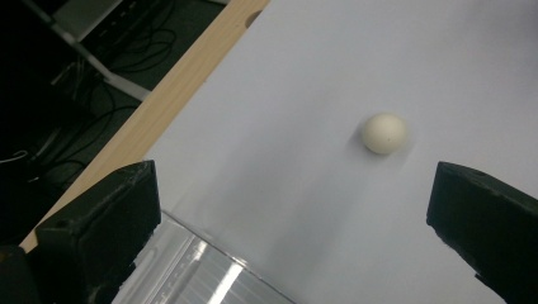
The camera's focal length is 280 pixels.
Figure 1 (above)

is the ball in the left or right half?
Right
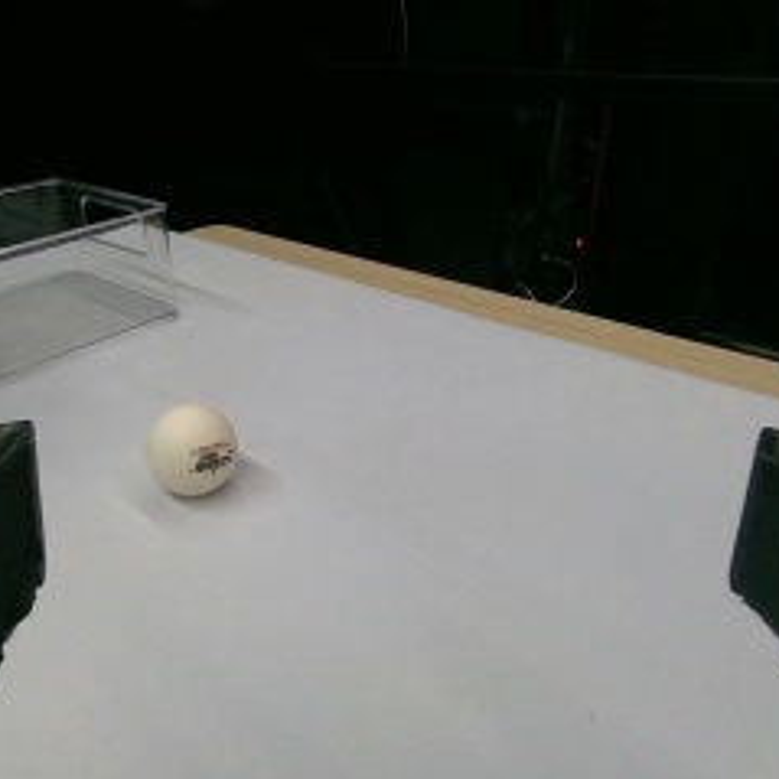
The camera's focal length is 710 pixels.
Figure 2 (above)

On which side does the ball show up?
Left
